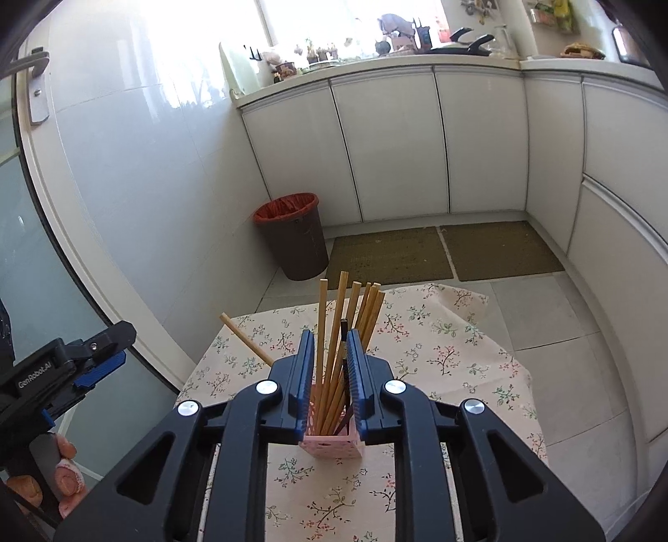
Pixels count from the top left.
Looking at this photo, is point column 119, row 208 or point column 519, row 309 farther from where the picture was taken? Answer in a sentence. Of point column 119, row 208 and point column 519, row 309, the one sitting further away is point column 519, row 309.
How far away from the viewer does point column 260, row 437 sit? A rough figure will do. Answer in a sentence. From where the picture was taken, point column 260, row 437 is about 7 cm away.
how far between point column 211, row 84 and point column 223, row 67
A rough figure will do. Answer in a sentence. Going straight from point column 211, row 84 to point column 223, row 67 covers 16 cm.
